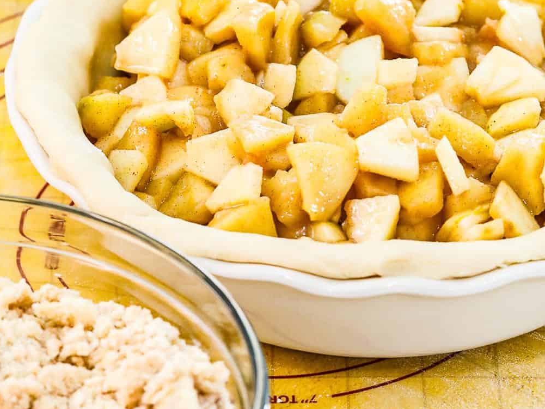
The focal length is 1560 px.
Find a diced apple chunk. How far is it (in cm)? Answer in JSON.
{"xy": [322, 177], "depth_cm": 59.2}
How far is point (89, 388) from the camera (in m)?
0.540
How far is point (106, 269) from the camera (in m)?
0.592
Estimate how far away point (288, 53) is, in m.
0.652
